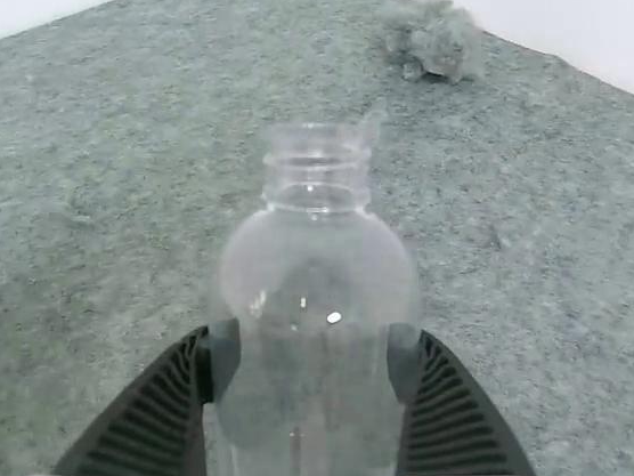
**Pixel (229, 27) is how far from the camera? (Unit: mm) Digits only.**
330

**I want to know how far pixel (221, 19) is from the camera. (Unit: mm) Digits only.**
336

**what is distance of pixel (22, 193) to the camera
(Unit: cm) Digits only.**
24.6

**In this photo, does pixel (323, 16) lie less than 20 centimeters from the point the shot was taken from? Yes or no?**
no

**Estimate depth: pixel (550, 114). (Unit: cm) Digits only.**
27.9

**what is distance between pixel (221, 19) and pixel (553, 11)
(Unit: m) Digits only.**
0.205

